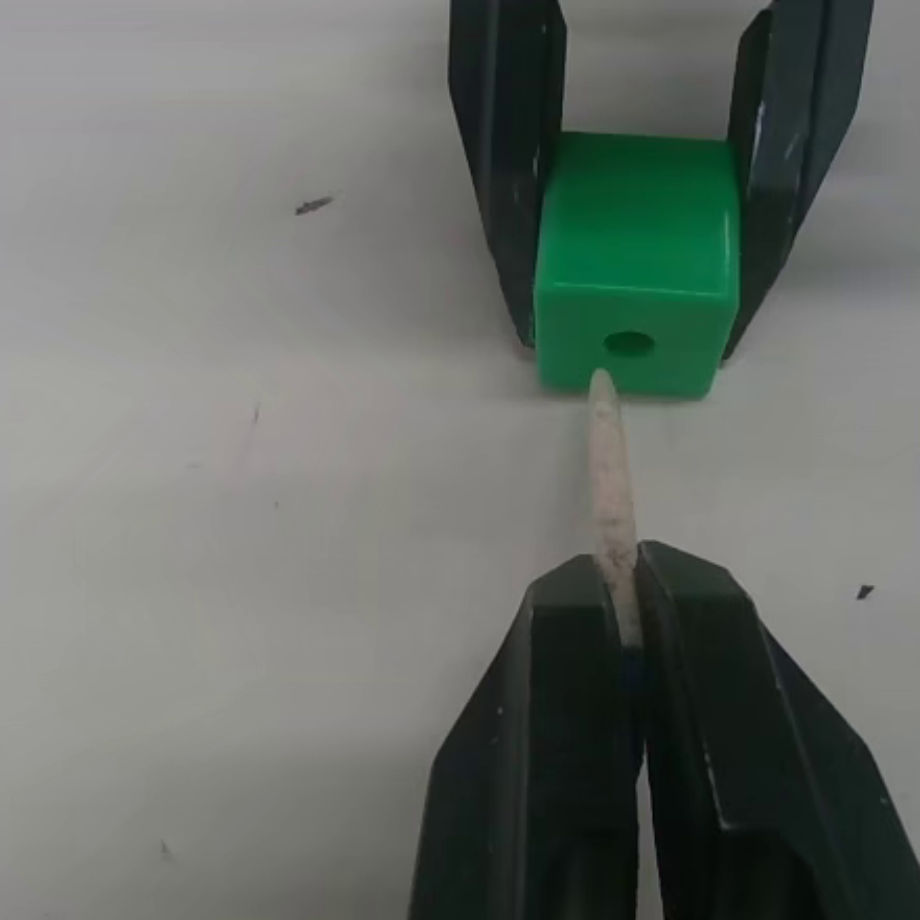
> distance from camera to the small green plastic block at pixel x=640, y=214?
I'd estimate 0.112 m.
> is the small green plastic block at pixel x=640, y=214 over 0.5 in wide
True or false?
True.
